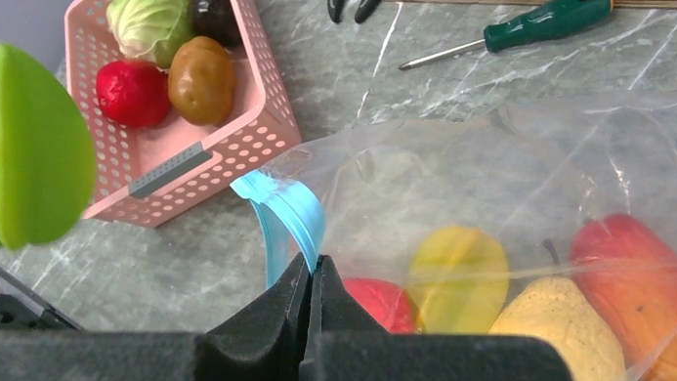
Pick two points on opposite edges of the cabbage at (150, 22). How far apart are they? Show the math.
Physical size ≈ 8.4 cm
Endpoints: (109, 26), (188, 20)
Size in pixels = √((188 - 109)² + (26 - 20)²) = 79 px
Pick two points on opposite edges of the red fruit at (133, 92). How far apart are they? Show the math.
Physical size ≈ 6.8 cm
Endpoints: (133, 60), (133, 126)
Size in pixels = 126 - 60 = 66 px
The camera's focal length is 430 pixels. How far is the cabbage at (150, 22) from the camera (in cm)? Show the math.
Depth = focal length × physical size / size in pixels = 430 × 8.4 / 79 = 45.7 cm
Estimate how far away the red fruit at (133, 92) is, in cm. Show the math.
Depth = focal length × physical size / size in pixels = 430 × 6.8 / 66 = 44.3 cm
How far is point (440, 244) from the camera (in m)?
0.259
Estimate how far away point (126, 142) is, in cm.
46.6
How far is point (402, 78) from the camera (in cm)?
37.4
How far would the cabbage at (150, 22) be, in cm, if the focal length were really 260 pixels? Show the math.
Depth = focal length × physical size / size in pixels = 260 × 8.4 / 79 = 27.6 cm
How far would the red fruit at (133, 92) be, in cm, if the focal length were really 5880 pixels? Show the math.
Depth = focal length × physical size / size in pixels = 5880 × 6.8 / 66 = 605.8 cm
